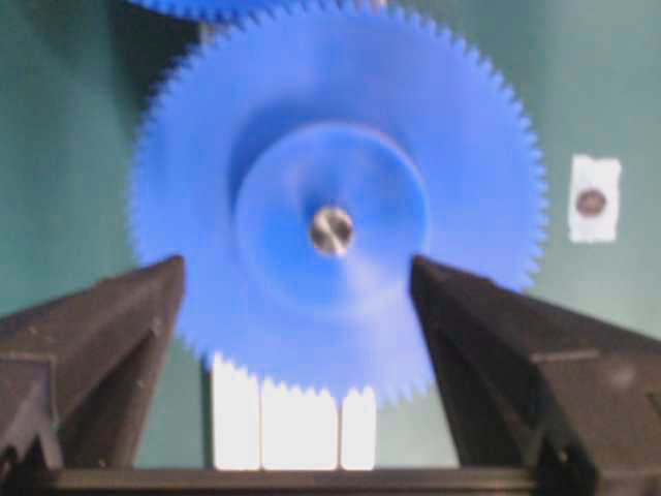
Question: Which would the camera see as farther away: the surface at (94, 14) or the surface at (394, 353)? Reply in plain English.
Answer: I think the surface at (94, 14).

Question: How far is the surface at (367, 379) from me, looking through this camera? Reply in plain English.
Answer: About 212 millimeters from the camera.

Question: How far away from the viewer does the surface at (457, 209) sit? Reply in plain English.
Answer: 196 millimeters, roughly.

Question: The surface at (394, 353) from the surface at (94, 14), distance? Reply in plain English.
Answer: ~164 millimeters

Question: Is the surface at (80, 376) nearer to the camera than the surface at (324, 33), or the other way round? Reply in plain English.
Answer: The nearer one is the surface at (80, 376).

